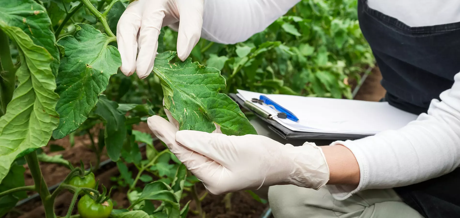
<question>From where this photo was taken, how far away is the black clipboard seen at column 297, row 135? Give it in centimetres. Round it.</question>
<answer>Approximately 60 centimetres.</answer>
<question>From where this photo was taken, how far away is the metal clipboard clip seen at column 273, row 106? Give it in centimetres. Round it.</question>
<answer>Approximately 70 centimetres.</answer>
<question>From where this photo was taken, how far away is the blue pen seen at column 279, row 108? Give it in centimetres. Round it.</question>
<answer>Approximately 69 centimetres.</answer>
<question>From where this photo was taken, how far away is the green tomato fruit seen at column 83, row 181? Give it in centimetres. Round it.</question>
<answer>Approximately 59 centimetres.</answer>
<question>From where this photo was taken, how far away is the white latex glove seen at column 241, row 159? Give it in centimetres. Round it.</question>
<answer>Approximately 53 centimetres.</answer>
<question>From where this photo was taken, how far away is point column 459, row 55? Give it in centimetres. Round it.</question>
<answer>Approximately 65 centimetres.</answer>
